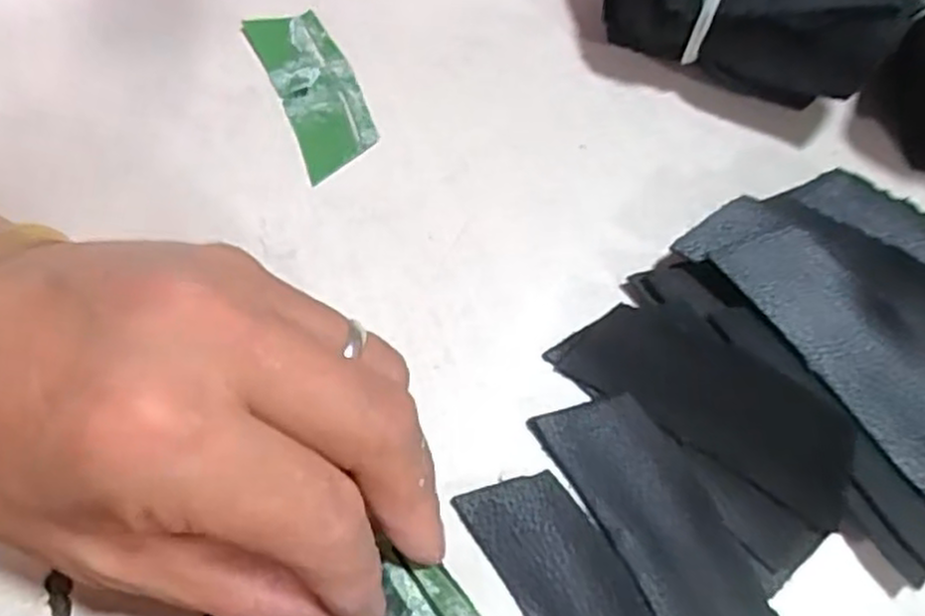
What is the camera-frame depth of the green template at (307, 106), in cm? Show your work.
Edge pixels: (250, 19), (323, 181)
True span parallel to the image plane ≈ 6.3 cm
Span in the image = √((323 - 250)² + (181 - 19)²) = 178 px
Focal length ≈ 770 px
Distance = focal length · true span / span in the image = 770 · 6.3 / 178 = 27.3 cm
